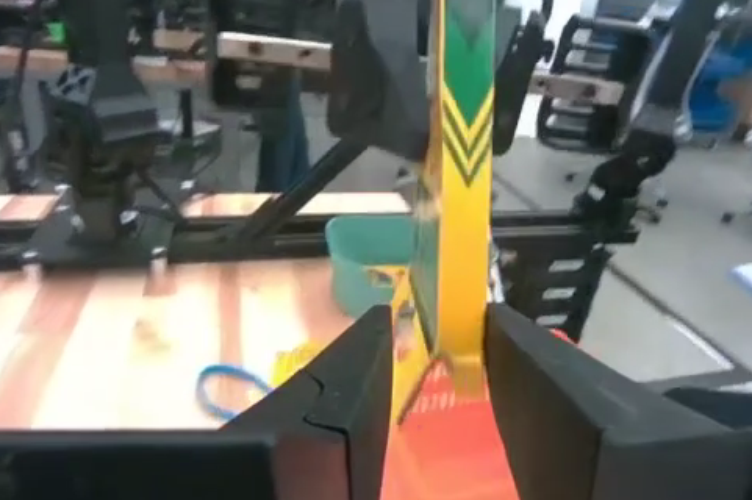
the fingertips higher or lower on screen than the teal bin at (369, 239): Lower.
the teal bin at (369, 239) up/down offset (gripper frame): 12.7 cm down.
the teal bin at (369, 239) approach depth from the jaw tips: 39.5 cm.
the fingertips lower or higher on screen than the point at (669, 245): Lower.
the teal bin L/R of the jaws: Left.
